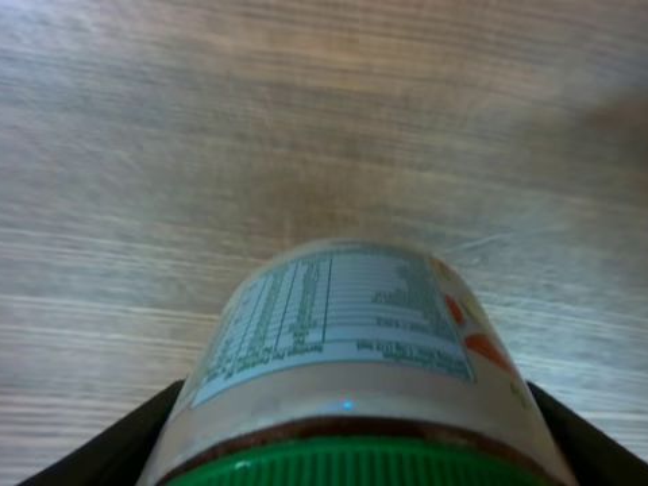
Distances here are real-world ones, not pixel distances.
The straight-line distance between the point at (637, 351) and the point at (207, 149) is 184 mm.
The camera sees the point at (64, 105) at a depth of 131 mm.
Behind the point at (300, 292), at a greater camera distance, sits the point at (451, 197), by 61 mm.
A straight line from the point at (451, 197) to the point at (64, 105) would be 121 mm long.
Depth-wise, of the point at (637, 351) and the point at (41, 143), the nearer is the point at (41, 143).
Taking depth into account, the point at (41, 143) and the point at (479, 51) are 133 mm apart.
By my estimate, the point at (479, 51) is 124 mm from the camera.
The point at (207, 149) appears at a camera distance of 137 mm.
